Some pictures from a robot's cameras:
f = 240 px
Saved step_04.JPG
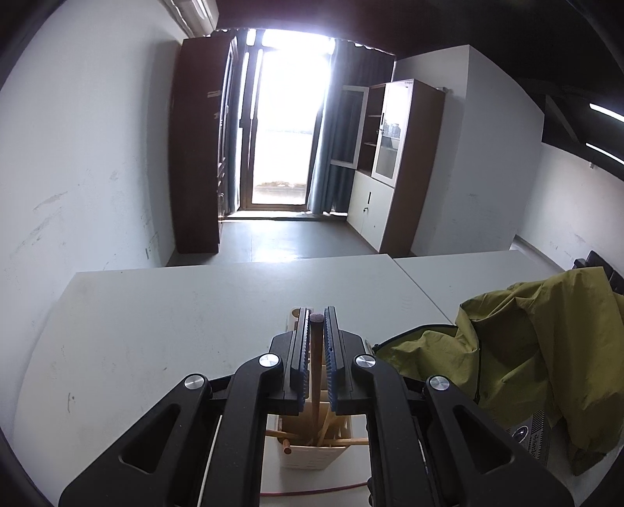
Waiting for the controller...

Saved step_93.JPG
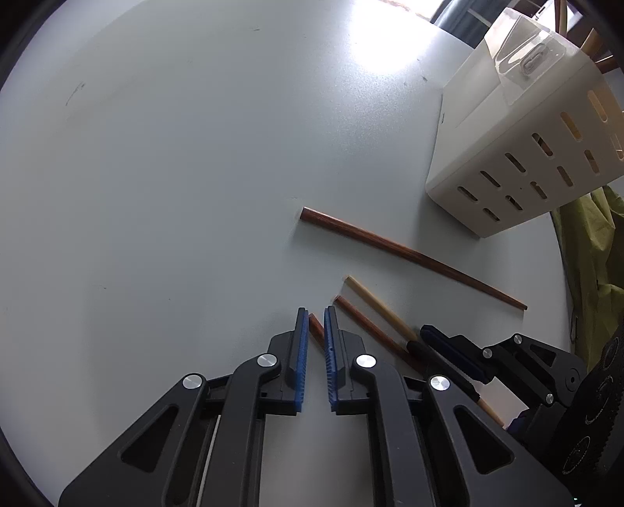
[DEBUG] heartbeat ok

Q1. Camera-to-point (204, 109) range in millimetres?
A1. 173 millimetres

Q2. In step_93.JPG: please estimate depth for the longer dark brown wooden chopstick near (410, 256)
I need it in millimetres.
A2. 177 millimetres

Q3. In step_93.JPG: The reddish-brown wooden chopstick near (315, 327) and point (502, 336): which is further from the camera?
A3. Point (502, 336)

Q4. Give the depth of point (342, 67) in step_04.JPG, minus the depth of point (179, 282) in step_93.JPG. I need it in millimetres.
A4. 2059 millimetres

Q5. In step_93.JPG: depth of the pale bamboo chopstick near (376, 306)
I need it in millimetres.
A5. 163 millimetres

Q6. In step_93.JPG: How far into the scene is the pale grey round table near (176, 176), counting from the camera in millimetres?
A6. 156 millimetres

